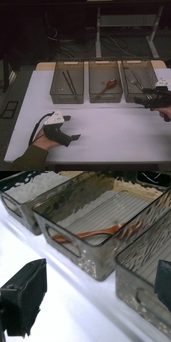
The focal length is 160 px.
which one closer to camera, the point at (137, 278) or the point at (15, 206)? Reply in plain English.
The closer one is the point at (137, 278).
Need to know how much deeper the point at (75, 276) is than the point at (78, 245). Reply in plain English.
About 4.4 cm.
Are the camera and the reddish-brown spoon @ (95, 233) separated by more than 70 cm?
no
From the camera, how far is the point at (70, 296)? Reply in plain English.
Approximately 22.4 cm.
Roughly how far is the reddish-brown spoon @ (95, 233) from the point at (70, 296) in the actual scene? Reply in plain English.
Looks like 13.2 cm.
